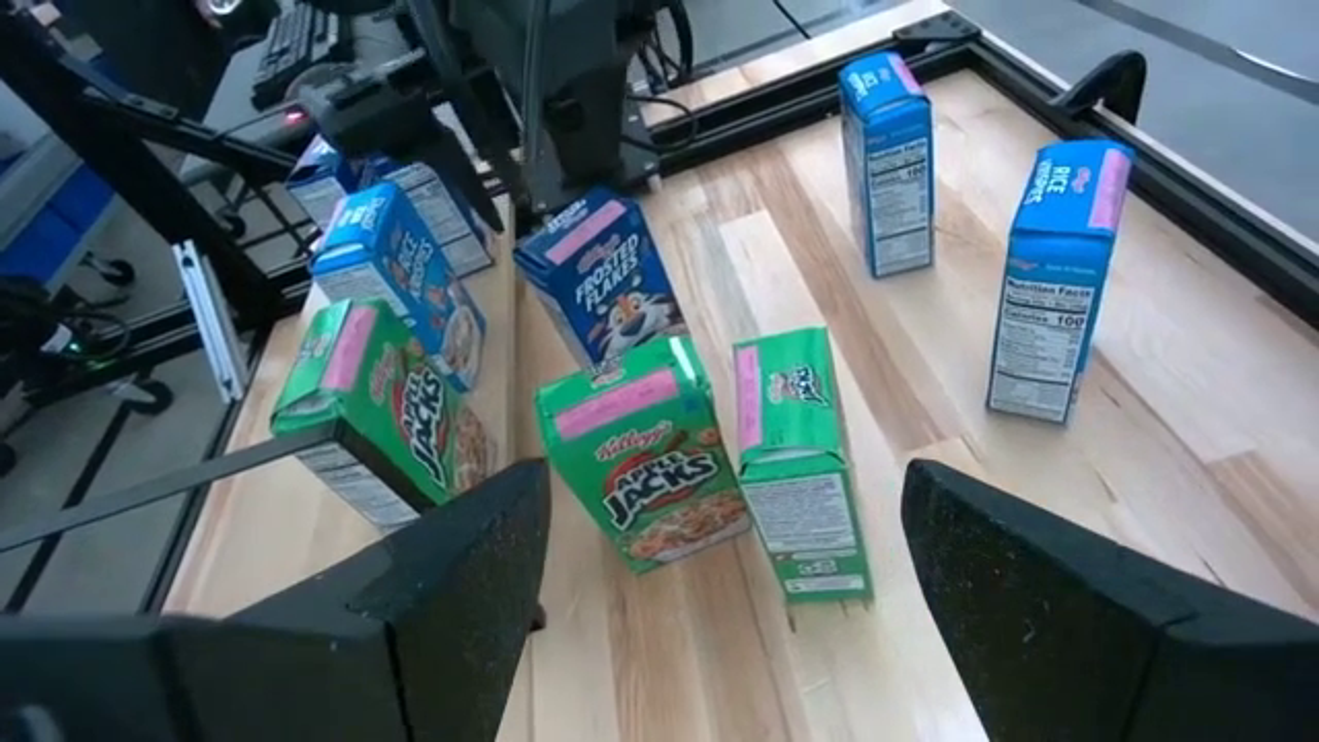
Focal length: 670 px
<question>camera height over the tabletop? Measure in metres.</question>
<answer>0.329</answer>
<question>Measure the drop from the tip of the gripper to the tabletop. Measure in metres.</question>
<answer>0.236</answer>
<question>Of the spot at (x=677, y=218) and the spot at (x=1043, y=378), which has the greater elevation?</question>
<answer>spot at (x=1043, y=378)</answer>
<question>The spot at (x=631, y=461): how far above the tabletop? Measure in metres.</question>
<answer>0.092</answer>
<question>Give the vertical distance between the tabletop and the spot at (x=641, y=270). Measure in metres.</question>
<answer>0.075</answer>
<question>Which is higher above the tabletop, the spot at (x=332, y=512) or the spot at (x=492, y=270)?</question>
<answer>spot at (x=492, y=270)</answer>
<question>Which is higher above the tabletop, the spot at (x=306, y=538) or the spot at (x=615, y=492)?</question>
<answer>spot at (x=615, y=492)</answer>
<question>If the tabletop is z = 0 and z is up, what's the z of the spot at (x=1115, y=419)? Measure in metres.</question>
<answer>0.000</answer>
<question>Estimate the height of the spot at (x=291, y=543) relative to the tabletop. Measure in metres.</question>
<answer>0.017</answer>
